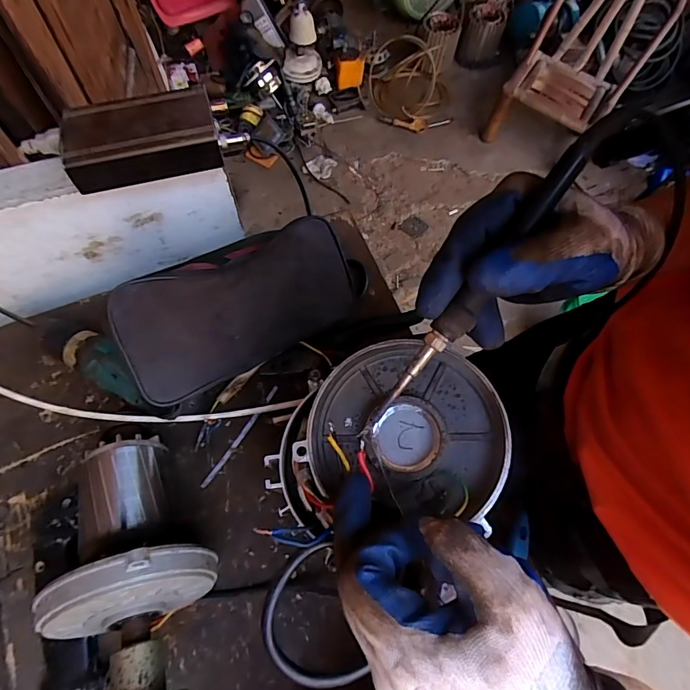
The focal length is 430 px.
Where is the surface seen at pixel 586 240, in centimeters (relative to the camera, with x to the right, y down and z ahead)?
(12.3, -5.3, 22.2)

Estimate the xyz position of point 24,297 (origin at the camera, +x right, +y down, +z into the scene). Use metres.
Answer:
(-0.394, -0.059, 0.524)

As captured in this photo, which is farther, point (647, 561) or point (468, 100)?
point (468, 100)

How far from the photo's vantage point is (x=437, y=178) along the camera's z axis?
1591 mm

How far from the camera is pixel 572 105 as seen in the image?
1.469 m

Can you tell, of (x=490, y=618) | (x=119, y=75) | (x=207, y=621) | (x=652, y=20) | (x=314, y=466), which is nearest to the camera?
(x=490, y=618)

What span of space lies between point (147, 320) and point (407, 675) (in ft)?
1.046

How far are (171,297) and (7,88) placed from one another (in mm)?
569

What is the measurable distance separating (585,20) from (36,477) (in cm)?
192.1

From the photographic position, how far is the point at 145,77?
1.121m

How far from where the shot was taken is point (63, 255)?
49.5 centimetres

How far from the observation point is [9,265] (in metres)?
0.480

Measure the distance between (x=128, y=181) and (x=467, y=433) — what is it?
15.56 inches

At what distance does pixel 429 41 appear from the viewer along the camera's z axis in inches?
63.13

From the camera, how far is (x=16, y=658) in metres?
0.375

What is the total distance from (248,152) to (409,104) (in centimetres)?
66.0

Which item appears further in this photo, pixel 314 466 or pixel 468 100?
pixel 468 100

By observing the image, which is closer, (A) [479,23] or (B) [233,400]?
(B) [233,400]

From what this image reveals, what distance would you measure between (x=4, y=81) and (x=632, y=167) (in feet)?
6.086

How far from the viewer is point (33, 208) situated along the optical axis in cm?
43.2

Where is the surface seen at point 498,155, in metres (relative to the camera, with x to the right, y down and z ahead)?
(0.570, -0.706, 1.614)

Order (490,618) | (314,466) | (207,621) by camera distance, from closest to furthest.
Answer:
(490,618)
(314,466)
(207,621)

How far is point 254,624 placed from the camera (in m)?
0.395
